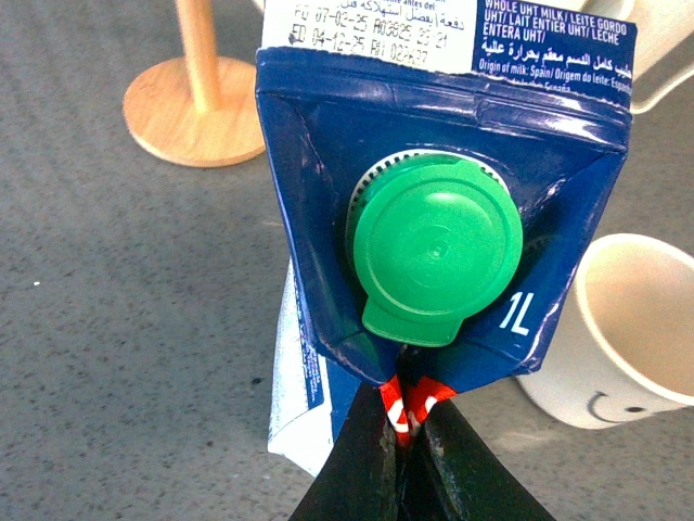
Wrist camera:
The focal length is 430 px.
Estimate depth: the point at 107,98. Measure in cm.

36.6 centimeters

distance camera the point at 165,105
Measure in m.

0.350 meters

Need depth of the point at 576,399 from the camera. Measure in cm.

23.8 centimeters

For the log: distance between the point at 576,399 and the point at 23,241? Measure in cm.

35.4 centimeters

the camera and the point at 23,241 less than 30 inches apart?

yes

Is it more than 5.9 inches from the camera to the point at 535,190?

no

